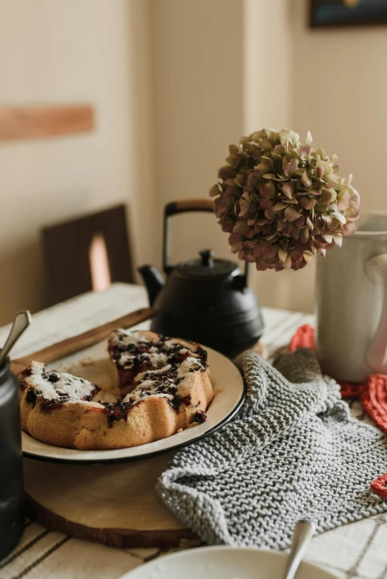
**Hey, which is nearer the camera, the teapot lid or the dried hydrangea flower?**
The dried hydrangea flower

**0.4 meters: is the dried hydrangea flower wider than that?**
Nope

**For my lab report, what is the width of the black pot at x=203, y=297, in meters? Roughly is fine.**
0.2 meters

